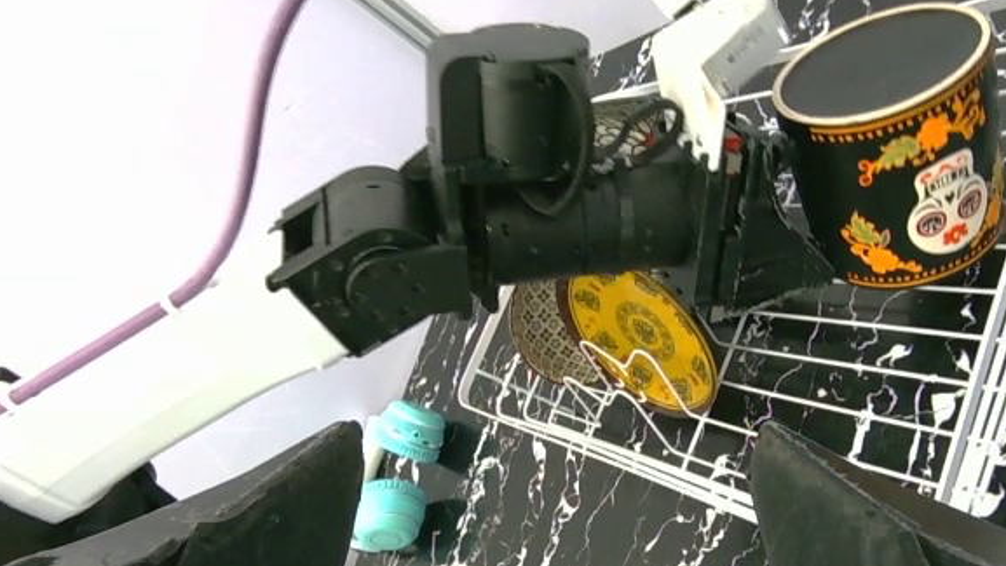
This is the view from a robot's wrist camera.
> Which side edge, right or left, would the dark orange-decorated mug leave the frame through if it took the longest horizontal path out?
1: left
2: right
1
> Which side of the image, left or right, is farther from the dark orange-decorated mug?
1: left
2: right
1
